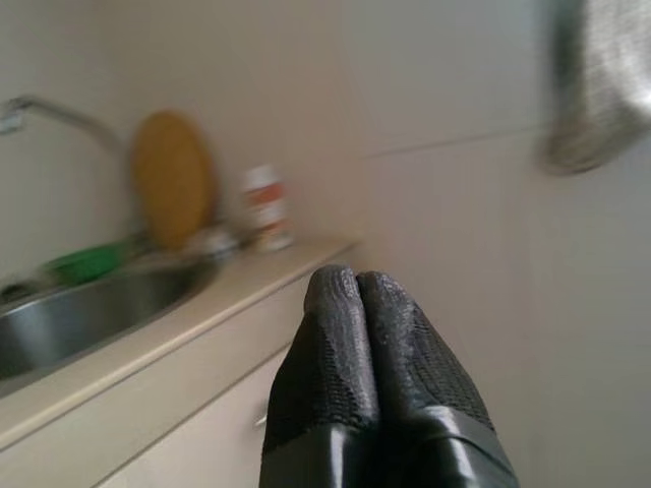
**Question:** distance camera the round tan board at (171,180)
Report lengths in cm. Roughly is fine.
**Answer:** 84 cm

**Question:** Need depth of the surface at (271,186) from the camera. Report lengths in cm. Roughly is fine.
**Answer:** 66 cm

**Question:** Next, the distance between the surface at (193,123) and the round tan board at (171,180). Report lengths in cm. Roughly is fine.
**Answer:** 13 cm

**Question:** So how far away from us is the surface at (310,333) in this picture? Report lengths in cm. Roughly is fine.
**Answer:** 7 cm

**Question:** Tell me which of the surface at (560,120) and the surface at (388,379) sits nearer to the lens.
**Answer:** The surface at (388,379)

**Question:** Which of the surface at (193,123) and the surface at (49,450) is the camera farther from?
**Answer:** The surface at (193,123)

